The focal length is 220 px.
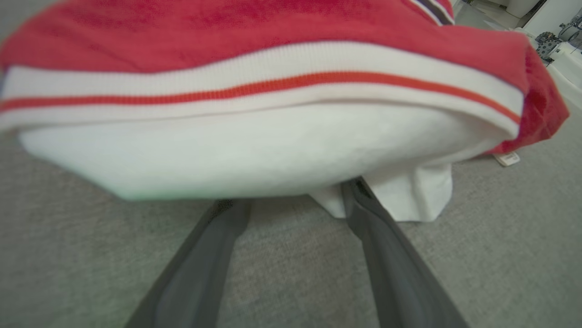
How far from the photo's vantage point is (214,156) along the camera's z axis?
0.207 ft

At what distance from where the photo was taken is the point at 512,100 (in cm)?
8.4

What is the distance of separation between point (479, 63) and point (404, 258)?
0.08m

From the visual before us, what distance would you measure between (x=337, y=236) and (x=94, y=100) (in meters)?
0.10

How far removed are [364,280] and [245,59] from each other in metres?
0.09

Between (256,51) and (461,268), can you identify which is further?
(461,268)

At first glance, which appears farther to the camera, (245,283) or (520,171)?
(520,171)

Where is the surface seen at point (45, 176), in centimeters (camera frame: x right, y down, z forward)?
(-9.0, 0.7, 7.7)

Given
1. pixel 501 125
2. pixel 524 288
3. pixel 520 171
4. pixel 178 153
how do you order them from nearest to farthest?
1. pixel 178 153
2. pixel 501 125
3. pixel 524 288
4. pixel 520 171

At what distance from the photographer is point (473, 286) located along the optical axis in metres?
0.10

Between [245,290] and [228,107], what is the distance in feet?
0.20

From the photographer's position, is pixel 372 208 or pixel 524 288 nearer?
pixel 372 208

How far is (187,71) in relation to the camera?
65 millimetres

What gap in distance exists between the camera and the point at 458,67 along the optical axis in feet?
0.25

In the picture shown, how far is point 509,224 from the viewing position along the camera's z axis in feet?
0.40

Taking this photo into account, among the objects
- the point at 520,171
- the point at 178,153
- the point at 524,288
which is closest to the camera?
the point at 178,153

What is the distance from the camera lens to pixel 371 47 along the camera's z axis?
2.77 inches

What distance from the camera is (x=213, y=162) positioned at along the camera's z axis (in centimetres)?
6.3

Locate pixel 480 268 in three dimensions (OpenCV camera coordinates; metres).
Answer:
(0.091, 0.053, 0.102)

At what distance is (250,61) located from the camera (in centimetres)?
6.7

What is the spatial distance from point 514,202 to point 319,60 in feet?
0.53

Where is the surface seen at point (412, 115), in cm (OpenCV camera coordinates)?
(4.1, -1.4, 7.4)
